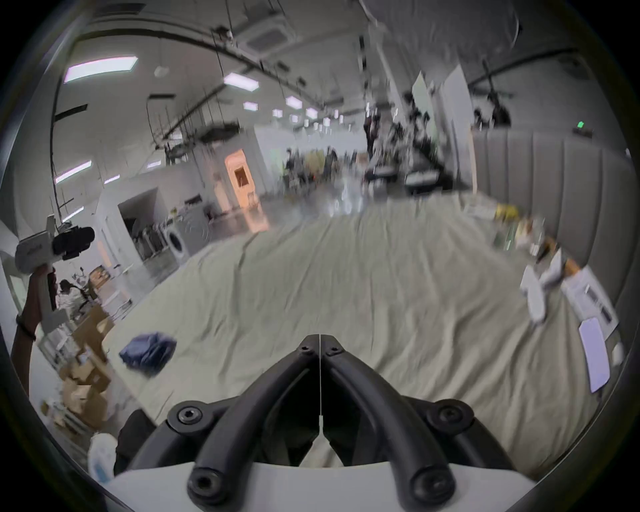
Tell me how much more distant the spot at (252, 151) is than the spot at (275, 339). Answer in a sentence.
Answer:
The depth of the spot at (252, 151) exceeds that of the spot at (275, 339) by 6016 mm.
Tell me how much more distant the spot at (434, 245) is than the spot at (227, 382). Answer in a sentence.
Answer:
The depth of the spot at (434, 245) exceeds that of the spot at (227, 382) by 213 mm.
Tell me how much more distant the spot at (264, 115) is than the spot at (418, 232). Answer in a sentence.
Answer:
The depth of the spot at (264, 115) exceeds that of the spot at (418, 232) by 5582 mm.
